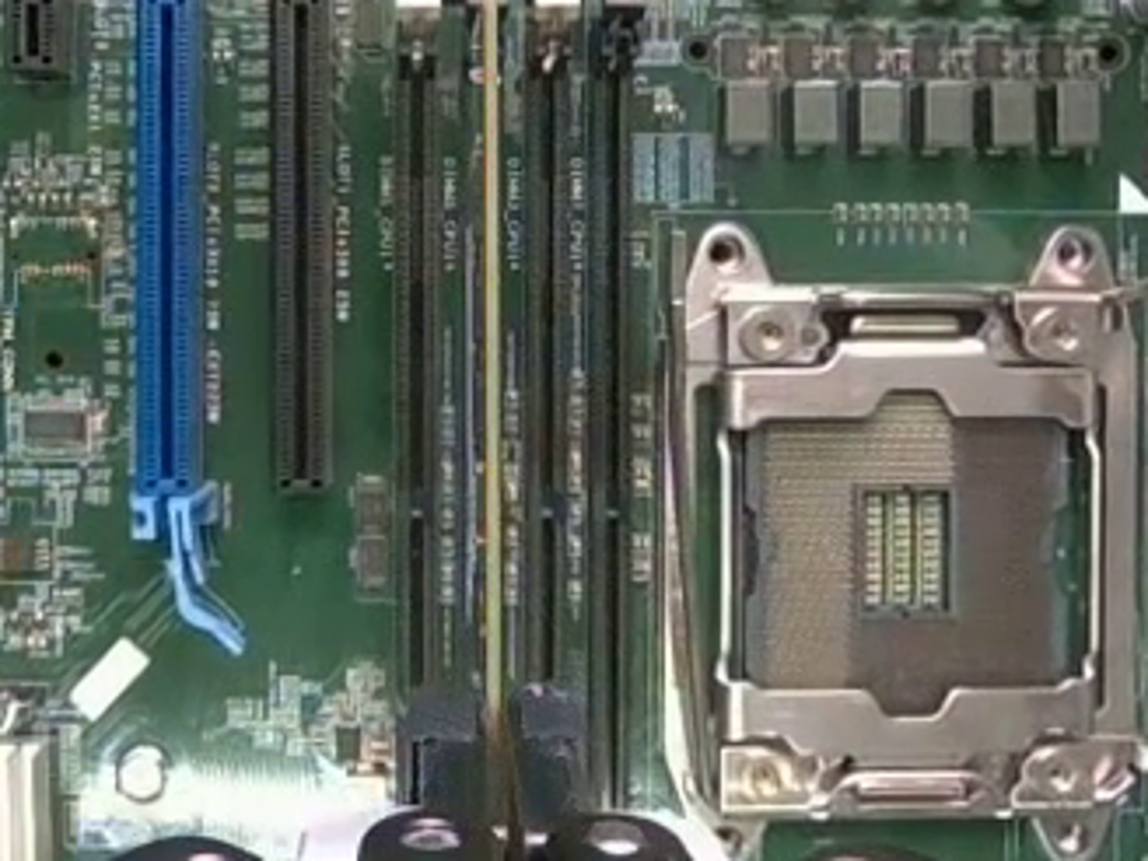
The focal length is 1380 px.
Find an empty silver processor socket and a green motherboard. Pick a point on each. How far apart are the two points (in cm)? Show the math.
Empty silver processor socket: pixel (908, 547), depth ≈ 21.9 cm
Green motherboard: pixel (50, 362), depth ≈ 21.9 cm
Gap across the image ≈ 14.0 cm
Depth gap = 21.9 − 21.9 = 0.0 cm
Total distance = √(gap across the image² + depth gap²) = √(14.0² + 0.0²) = 14.0 cm
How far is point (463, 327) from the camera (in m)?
0.219
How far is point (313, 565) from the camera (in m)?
0.220
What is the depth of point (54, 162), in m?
0.220
